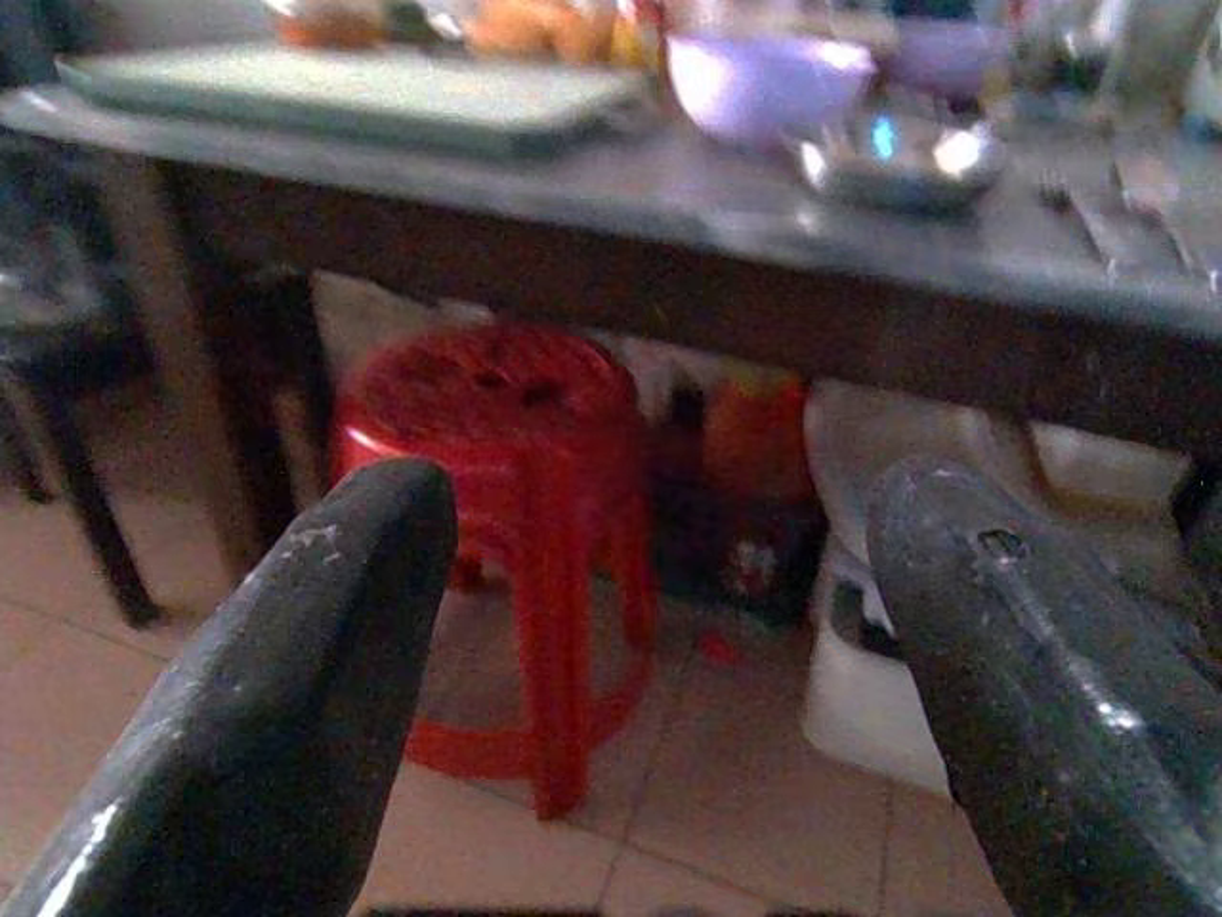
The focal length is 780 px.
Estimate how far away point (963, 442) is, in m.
1.008
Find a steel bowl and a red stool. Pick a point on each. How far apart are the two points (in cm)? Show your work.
Steel bowl: at (902, 142), depth ≈ 50.5 cm
Red stool: at (520, 409), depth ≈ 71.2 cm
Gap across the image ≈ 31.9 cm
Depth gap = 71.2 − 50.5 = 20.7 cm
Distance = √(gap across the image² + depth gap²) = √(31.9² + 20.7²) = 38.0 cm
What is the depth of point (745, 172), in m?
0.499
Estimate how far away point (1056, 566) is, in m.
0.073
